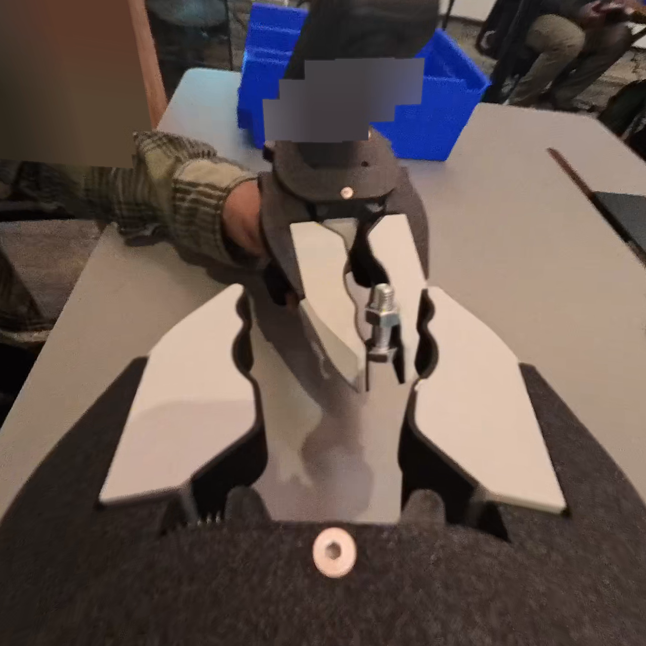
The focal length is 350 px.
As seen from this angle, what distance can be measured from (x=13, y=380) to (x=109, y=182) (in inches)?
7.25

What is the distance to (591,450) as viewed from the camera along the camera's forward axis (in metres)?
0.067

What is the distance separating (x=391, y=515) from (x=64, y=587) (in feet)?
0.648

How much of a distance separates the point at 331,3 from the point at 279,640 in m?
0.167

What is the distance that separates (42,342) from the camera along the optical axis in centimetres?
30.7

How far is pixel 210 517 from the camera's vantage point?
0.070m

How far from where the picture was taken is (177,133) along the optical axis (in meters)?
0.444

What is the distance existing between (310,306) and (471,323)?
0.084 m

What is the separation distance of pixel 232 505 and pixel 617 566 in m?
0.060

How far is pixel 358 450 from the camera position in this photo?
0.235 m

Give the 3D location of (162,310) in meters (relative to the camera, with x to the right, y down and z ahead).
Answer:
(-0.128, -0.011, 0.285)

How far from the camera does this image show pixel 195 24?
180.5 centimetres

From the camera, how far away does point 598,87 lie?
317.6cm

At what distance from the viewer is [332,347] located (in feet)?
0.561

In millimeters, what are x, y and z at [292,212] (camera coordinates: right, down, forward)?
(-15, -58, 179)

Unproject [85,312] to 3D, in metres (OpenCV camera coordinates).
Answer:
(-0.183, -0.009, 0.277)

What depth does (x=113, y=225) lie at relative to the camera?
337mm

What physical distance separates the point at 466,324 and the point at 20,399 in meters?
0.276
